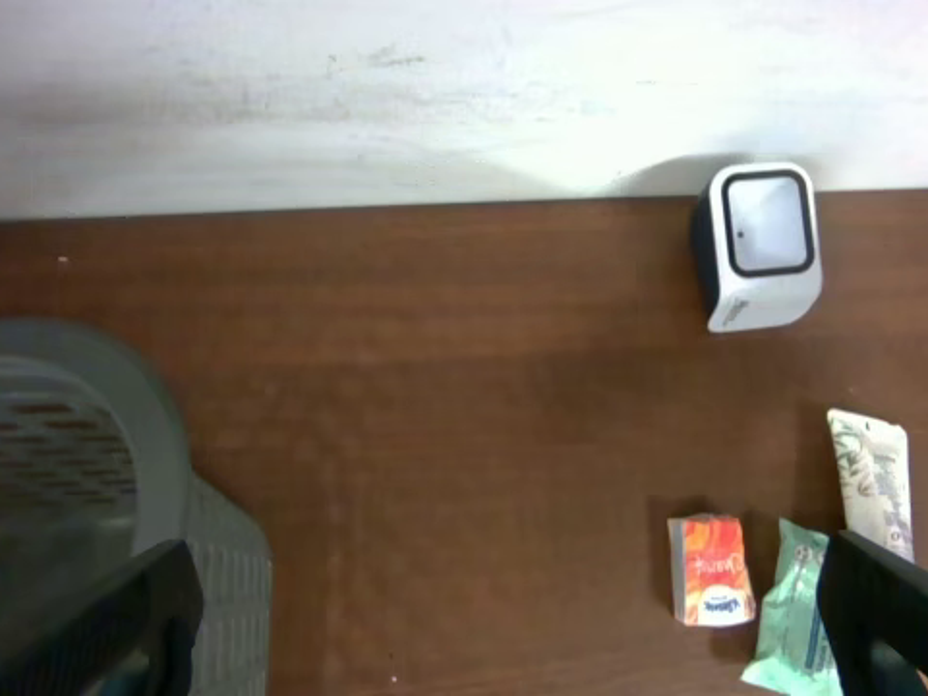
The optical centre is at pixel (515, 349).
Along the camera axes (x right, y down, z forward), how far is the packet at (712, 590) from the camera in each direction? Give signed values in mm.
Answer:
(145, 177, 459)
